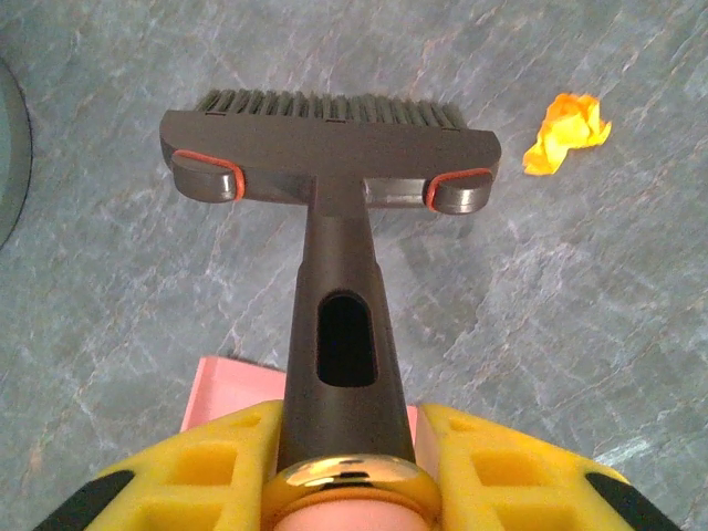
[request] Which has more distance from the camera: the spot at (91, 388) or the dark brush near (330, 166)?
[reply] Farther: the spot at (91, 388)
[request] Compute the depth of the spot at (260, 360) in camera coordinates. A rough figure will do.
[reply] 29 centimetres or so.
[request] Give me the depth of the spot at (47, 510). A rough figure will do.
[reply] It's 33 centimetres away.
[request] Not the pixel distance, the real one: how far is the dark brush near (330, 166) from the spot at (47, 510)? A rough figure will do.
[reply] ~36 centimetres
